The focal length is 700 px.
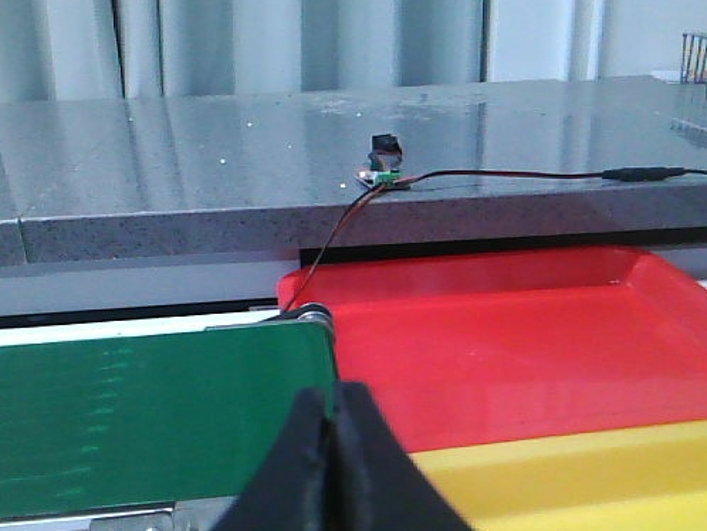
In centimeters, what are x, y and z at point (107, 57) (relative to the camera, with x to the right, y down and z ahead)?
(-39.1, -33.0, 109.5)

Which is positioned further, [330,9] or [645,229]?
[330,9]

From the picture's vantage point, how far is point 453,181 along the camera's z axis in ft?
2.03

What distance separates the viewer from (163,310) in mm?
606

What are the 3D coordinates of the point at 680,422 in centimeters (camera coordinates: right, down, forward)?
(18.0, 8.6, 39.8)

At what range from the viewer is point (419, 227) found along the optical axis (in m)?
0.58

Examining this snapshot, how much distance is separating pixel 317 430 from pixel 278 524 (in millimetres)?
22

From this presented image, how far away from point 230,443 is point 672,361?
1.131 feet

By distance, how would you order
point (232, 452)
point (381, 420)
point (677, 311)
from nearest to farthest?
point (381, 420)
point (232, 452)
point (677, 311)

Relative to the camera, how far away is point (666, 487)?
38.5 cm

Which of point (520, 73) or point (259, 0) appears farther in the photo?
point (520, 73)

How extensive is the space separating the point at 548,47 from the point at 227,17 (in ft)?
1.78

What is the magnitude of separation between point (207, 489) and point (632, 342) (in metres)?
0.37

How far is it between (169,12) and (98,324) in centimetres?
66.6

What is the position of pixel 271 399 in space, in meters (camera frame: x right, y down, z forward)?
(-0.042, 0.068, 0.357)

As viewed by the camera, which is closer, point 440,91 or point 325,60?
point 440,91

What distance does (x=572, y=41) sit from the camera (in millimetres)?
1197

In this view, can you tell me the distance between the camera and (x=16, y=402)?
0.36 meters

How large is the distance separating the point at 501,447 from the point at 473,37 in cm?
97.7

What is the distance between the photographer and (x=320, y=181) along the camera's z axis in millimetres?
636

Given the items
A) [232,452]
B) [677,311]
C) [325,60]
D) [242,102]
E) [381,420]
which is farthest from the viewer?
[325,60]

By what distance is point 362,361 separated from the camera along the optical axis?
0.52 metres

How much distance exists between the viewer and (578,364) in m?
0.52
